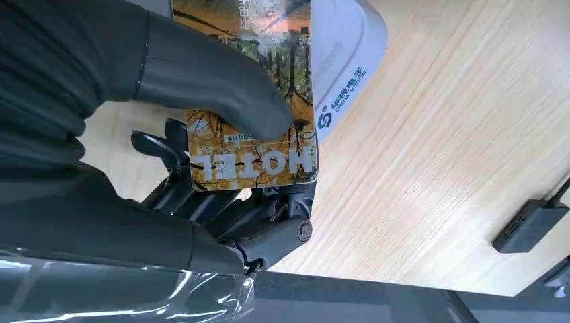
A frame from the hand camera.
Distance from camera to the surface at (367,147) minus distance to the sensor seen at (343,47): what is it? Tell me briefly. 6.3 cm behind.
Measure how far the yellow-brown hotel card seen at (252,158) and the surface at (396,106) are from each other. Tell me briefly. They're about 12.6 cm apart.
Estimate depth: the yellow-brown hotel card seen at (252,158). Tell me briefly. 12.1 cm.
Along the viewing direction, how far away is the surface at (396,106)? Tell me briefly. 20.0 cm or so.
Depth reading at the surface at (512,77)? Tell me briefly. Approximately 21.5 cm.
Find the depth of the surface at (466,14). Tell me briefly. Looks like 17.5 cm.
